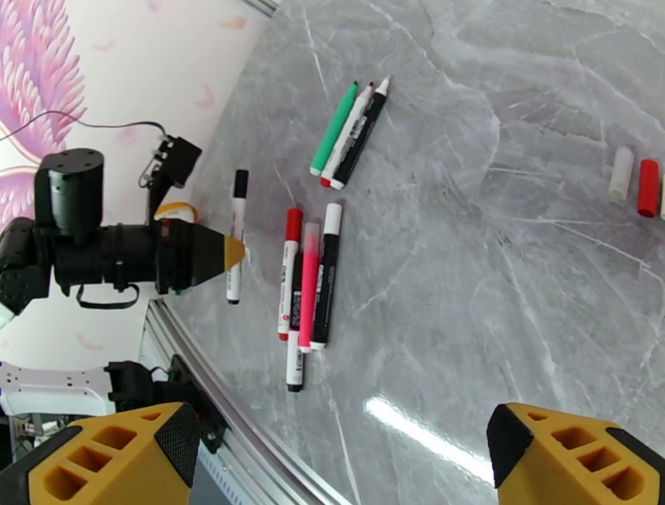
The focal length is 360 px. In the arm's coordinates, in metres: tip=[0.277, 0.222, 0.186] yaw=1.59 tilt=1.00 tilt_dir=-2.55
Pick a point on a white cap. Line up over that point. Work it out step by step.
White cap: pixel (620, 173)
Spot straight below the gripper: (505, 380)
Offset right in the image ≈ 0.115 m
Offset up in the image ≈ 0.127 m
Image right, in the arm's axes = (cos(yaw), sin(yaw)) = (cos(1.59), sin(1.59)) = (-0.019, 1.000)
Image up, in the arm's axes = (-sin(yaw), cos(yaw)) = (-1.000, -0.019)
Move = offset right × image right + offset up × image up = 0.115 × (-0.019, 1.000) + 0.127 × (-1.000, -0.019) = (-0.129, 0.113) m
Goal = tip + move = (0.277, 0.222) + (-0.129, 0.113) = (0.148, 0.335) m
Distance to move = √((-0.129)² + 0.113²) = 0.171 m
Lined up before the move (within 0.02 m)? 0.171 ≥ 0.02, so no
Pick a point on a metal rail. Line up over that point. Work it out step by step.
Metal rail: pixel (249, 433)
Spot straight below the gripper: (505, 380)
Offset right in the image ≈ -0.308 m
Offset up in the image ≈ -0.074 m
Image right, in the arm's axes = (cos(yaw), sin(yaw)) = (cos(1.59), sin(1.59)) = (-0.019, 1.000)
Image up, in the arm's axes = (-sin(yaw), cos(yaw)) = (-1.000, -0.019)
Move = offset right × image right + offset up × image up = -0.308 × (-0.019, 1.000) + (-0.074) × (-1.000, -0.019) = (0.080, -0.307) m
Goal = tip + move = (0.277, 0.222) + (0.080, -0.307) = (0.357, -0.085) m
Distance to move = √(0.080² + (-0.307)²) = 0.317 m
Lined up before the move (within 0.02 m)? 0.317 ≥ 0.02, so no
